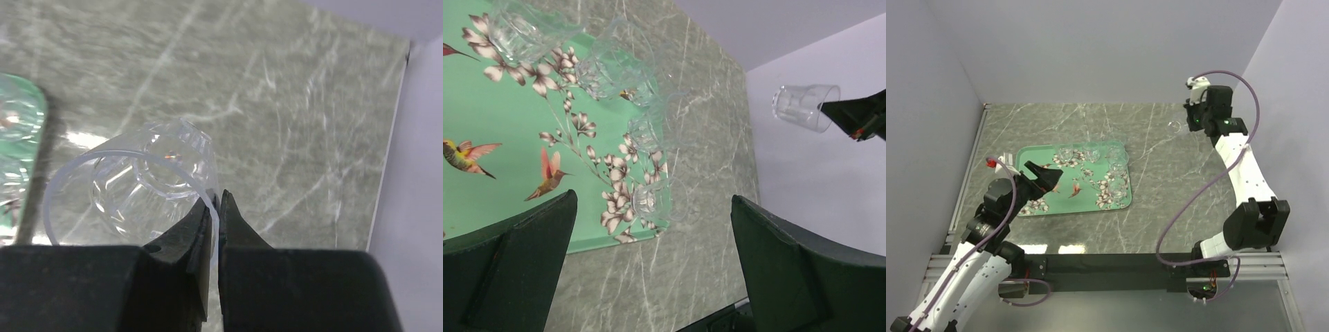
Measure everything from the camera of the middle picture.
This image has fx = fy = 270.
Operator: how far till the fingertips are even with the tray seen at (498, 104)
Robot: 16.1 centimeters
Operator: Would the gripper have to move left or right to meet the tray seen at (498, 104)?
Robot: Left
